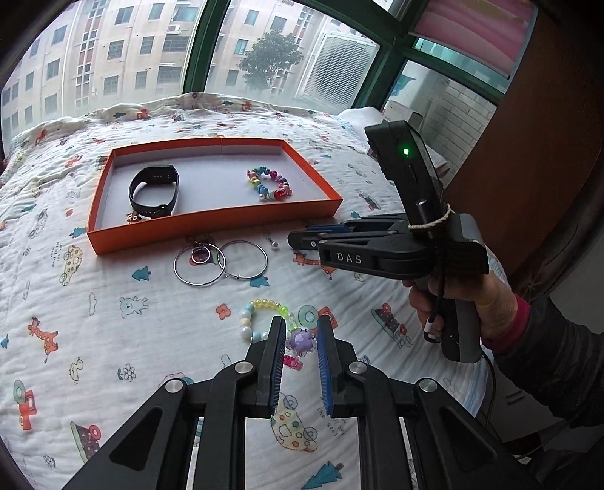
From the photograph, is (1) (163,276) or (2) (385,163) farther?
(1) (163,276)

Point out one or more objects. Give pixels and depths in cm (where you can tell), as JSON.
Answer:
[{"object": "pastel bead bracelet", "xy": [261, 313]}, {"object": "window", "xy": [132, 57]}, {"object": "black wristband", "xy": [155, 190], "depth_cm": 23.9}, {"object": "pearl drop earring", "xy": [274, 245], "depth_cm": 23.8}, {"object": "wooden cabinet", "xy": [529, 170]}, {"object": "colourful bead bracelet", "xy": [270, 185]}]

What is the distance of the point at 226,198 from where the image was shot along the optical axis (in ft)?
0.885

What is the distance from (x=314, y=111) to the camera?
2.085 feet

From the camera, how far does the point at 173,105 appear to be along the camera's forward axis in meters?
0.386

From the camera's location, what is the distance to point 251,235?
0.799 ft

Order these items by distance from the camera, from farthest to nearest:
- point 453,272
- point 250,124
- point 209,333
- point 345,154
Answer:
1. point 345,154
2. point 250,124
3. point 209,333
4. point 453,272

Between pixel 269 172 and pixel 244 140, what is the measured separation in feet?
0.293

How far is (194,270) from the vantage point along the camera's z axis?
193mm

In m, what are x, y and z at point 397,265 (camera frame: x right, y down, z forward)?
(0.058, 0.002, 0.134)

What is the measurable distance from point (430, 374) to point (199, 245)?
26.6cm

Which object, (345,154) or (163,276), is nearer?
(163,276)

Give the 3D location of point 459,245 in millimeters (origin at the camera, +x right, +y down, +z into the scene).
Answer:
(94, -10, 117)

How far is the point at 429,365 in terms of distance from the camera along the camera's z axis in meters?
0.198

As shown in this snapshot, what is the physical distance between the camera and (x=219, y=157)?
0.331 m

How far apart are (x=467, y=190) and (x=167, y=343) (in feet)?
2.249

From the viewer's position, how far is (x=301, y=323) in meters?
0.194

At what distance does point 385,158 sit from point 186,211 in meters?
0.211
